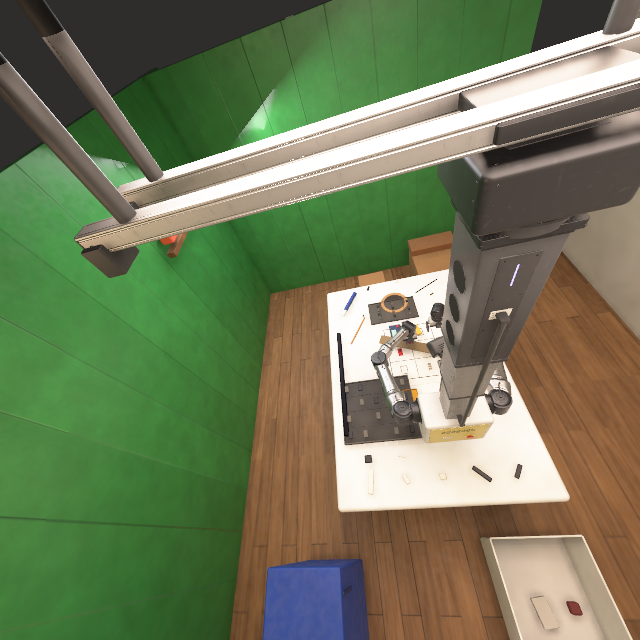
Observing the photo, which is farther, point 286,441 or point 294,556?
point 286,441

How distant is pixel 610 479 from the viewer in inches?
75.89

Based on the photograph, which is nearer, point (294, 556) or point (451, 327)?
point (451, 327)

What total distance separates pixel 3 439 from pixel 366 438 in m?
1.657

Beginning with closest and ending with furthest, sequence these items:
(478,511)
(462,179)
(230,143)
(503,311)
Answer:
(462,179) → (503,311) → (478,511) → (230,143)

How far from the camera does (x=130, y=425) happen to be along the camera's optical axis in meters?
1.504

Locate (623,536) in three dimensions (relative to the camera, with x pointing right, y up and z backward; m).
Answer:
(1.892, -1.349, -1.757)

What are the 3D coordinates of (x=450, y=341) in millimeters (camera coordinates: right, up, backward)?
(405, -67, -875)

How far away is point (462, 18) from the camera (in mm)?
1916

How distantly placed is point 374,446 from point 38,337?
176.6 cm

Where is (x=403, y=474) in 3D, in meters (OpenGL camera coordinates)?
(0.478, -0.884, -1.614)

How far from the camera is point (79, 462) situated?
123.4 centimetres

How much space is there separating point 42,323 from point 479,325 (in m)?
1.646

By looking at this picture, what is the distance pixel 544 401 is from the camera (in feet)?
7.574

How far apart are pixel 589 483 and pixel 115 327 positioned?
125.26 inches

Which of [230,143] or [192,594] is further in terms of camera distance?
[230,143]

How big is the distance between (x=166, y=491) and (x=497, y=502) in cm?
182.5

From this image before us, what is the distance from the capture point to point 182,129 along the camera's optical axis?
94.09 inches

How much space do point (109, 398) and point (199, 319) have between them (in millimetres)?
937

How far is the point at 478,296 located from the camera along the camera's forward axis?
0.622 meters

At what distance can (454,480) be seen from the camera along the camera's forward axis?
5.069ft

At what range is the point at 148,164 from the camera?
0.517 metres

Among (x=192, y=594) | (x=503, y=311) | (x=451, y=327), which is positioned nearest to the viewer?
(x=503, y=311)
